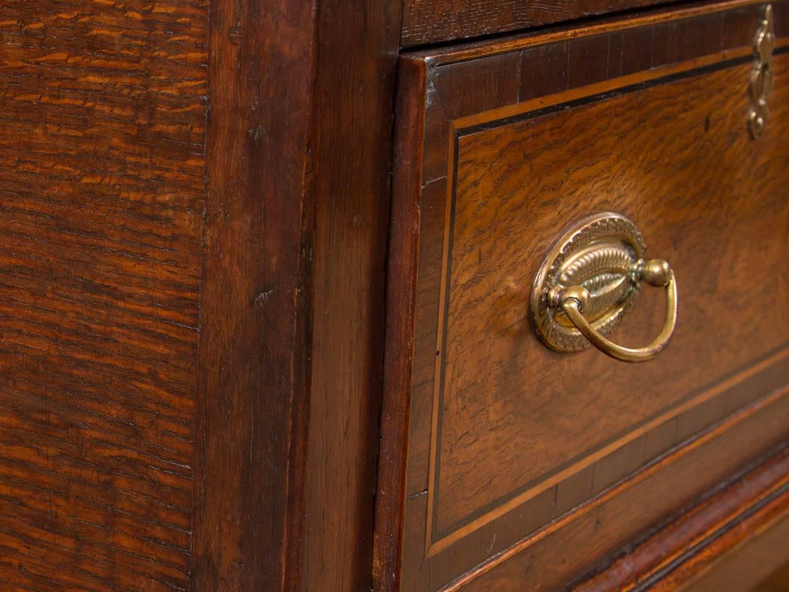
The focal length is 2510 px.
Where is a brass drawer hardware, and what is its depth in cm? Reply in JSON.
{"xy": [598, 287], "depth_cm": 95.0}
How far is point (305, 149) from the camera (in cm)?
82.2
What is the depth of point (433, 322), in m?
0.878
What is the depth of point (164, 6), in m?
0.849
